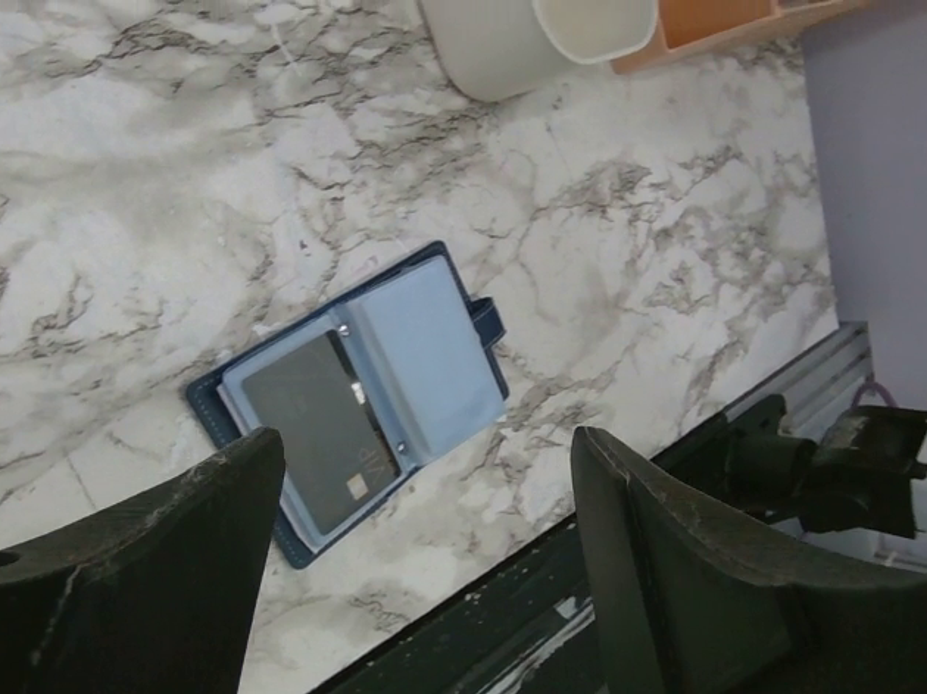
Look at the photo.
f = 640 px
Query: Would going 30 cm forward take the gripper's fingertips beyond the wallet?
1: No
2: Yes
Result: 2
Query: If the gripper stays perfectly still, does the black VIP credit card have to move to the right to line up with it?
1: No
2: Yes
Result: 2
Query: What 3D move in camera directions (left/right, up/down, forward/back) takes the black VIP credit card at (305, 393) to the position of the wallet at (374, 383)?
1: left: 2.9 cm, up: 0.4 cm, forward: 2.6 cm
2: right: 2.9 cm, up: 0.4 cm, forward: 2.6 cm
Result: 2
